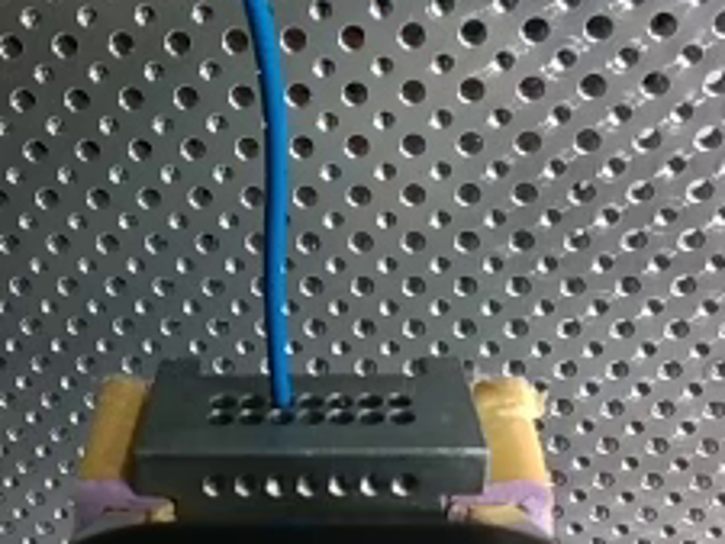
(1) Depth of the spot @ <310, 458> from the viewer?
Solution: It's roughly 10.9 cm from the lens.
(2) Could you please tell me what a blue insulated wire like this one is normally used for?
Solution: It is normally used to carry electricity or electrical signals.
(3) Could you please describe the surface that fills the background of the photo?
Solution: It is a shiny grey metal surface covered with rows of round holes.
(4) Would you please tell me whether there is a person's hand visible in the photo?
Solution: No, there is no hand visible in the photo.
